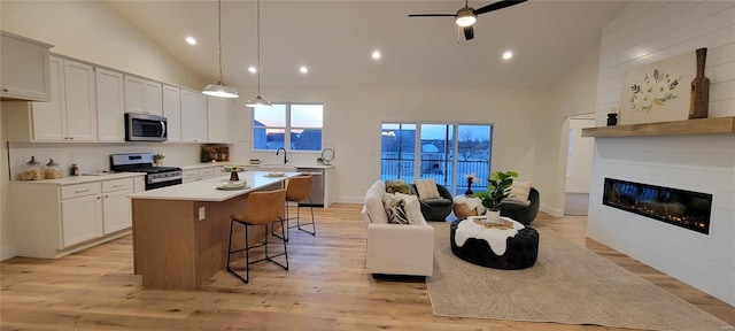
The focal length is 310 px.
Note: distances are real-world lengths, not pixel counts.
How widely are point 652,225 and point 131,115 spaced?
709 cm

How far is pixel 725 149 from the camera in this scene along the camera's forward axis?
9.44ft

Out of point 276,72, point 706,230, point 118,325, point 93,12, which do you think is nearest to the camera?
point 118,325

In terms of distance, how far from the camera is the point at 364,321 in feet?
7.95

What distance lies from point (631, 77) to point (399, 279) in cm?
397

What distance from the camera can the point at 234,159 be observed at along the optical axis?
23.4 feet

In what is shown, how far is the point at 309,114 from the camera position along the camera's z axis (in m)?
7.06

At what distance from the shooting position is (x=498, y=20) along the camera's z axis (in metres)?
4.61

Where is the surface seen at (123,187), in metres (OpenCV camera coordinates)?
(-3.33, 0.31, 4.20)

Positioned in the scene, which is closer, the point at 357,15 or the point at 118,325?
the point at 118,325

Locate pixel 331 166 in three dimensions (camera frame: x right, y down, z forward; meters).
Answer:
(-0.79, 0.01, 6.76)

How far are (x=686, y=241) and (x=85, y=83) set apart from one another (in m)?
7.26

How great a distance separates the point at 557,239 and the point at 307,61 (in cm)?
522

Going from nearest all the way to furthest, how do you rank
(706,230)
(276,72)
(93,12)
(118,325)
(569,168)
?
(118,325), (706,230), (93,12), (276,72), (569,168)

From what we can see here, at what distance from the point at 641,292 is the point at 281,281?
3478 mm

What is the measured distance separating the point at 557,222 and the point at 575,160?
4447 mm

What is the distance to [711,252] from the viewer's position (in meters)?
2.98

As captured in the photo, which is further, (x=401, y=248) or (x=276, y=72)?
(x=276, y=72)

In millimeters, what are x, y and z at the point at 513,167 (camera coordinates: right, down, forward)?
(3217, 38, 6773)

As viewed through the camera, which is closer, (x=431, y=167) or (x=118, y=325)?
(x=118, y=325)

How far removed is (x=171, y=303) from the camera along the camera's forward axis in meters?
2.62

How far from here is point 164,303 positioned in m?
2.62

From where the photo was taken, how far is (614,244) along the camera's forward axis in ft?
14.0
